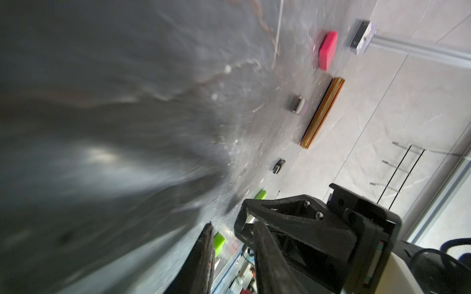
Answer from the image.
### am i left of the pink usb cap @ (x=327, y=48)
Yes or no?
Yes

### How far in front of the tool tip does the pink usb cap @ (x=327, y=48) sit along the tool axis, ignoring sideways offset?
10.5 centimeters

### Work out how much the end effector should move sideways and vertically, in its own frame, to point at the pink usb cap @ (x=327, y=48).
8.4 centimeters right, 9.0 centimeters up

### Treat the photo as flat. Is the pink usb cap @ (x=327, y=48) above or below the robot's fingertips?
Above

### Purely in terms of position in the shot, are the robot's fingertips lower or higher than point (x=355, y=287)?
Higher

